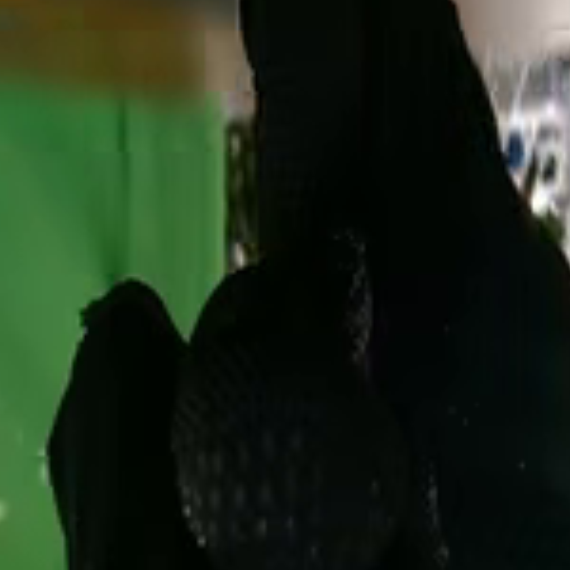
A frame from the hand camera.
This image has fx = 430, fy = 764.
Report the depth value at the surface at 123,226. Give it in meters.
1.24 metres
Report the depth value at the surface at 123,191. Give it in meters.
1.24 metres
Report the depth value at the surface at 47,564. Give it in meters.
1.07 metres
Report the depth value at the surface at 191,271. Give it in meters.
1.39 metres
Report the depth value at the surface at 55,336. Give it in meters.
1.10 metres
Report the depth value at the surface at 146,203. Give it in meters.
1.27 metres
